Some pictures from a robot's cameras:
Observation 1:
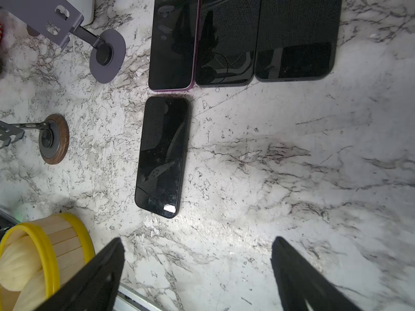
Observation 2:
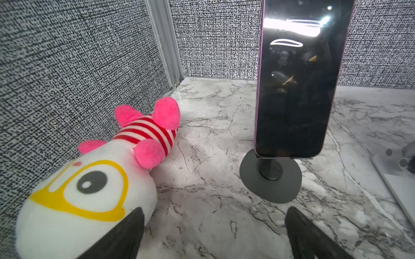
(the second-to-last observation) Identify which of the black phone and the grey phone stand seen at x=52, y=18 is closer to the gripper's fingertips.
The black phone
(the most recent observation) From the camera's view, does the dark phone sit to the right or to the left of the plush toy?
Right
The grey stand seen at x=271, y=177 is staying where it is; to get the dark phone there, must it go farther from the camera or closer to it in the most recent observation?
Farther
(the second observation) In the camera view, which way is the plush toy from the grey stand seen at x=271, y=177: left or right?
Left
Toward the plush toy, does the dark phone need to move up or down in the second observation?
Down
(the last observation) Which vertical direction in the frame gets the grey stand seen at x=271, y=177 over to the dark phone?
Up
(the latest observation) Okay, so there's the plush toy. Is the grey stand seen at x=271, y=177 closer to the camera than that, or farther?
Farther
